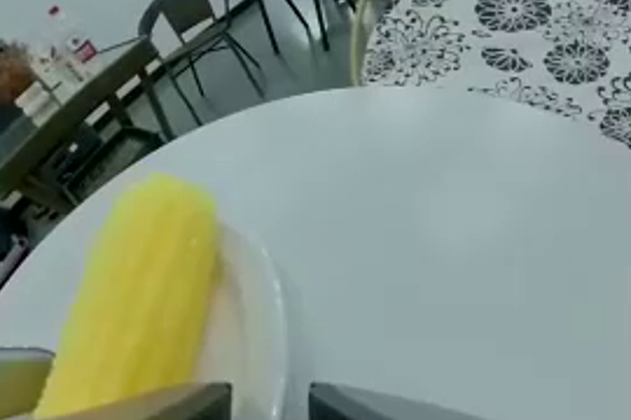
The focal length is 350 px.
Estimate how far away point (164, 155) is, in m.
0.290
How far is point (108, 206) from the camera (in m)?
0.284
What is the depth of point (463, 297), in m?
0.116
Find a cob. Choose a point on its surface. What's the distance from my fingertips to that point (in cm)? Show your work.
Where the fingertips would meet: pixel (248, 386), depth ~ 10.7 cm
Cob: pixel (134, 334), depth ~ 12.5 cm
Ahead = object depth - fingertip depth = 12.5 - 10.7 = 1.8 cm
Right of the fingertips ~ -4.4 cm
Down from the fingertips ~ -1.0 cm
Total distance = sqrt(ahead**2 + right**2 + down**2) = sqrt(1.8**2 + (-4.4)**2 + (-1.0)**2) = 4.9 cm
